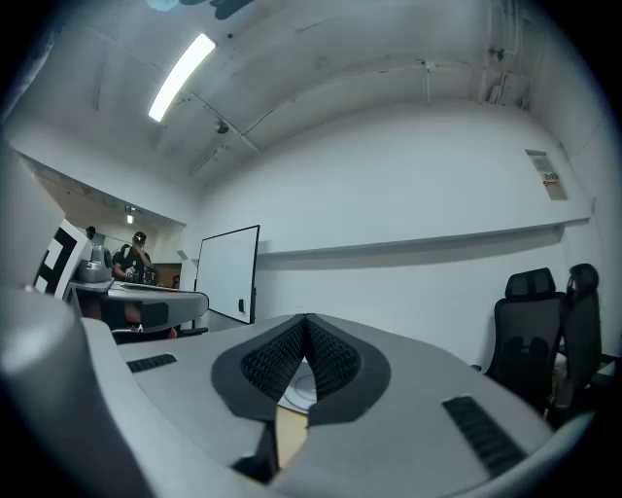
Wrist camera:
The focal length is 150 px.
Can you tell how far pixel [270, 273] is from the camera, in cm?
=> approximately 147.5 centimetres
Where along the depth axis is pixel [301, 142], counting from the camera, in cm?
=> approximately 161.0 centimetres
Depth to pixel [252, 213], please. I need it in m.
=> approximately 1.669 metres
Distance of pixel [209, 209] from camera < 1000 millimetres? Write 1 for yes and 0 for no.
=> 0
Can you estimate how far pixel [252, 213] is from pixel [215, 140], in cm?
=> approximately 155.5 centimetres
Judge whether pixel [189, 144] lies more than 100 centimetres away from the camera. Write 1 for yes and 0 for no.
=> 1
